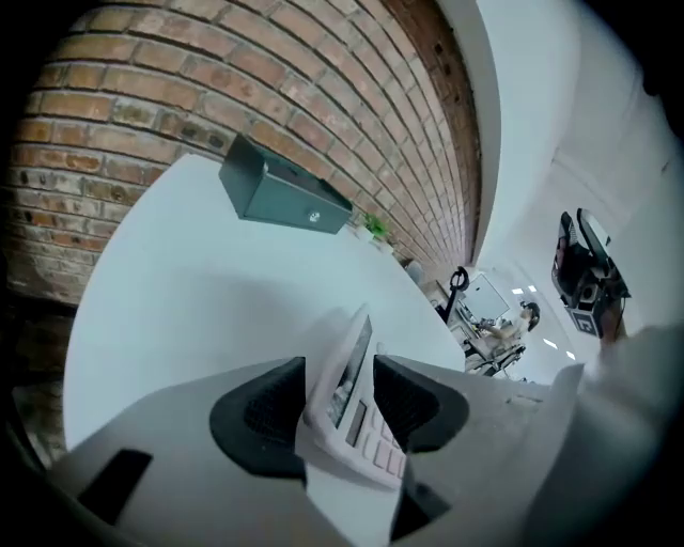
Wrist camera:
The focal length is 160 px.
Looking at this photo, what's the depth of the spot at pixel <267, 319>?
Around 5.8 in.
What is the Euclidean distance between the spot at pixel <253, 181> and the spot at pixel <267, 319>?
Around 6.9 in.
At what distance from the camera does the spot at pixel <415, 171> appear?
Around 21.3 in.
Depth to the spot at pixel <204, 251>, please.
Around 5.4 in.
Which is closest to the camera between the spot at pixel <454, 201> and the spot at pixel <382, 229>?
The spot at pixel <382, 229>.
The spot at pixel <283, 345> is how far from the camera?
Around 5.6 in.
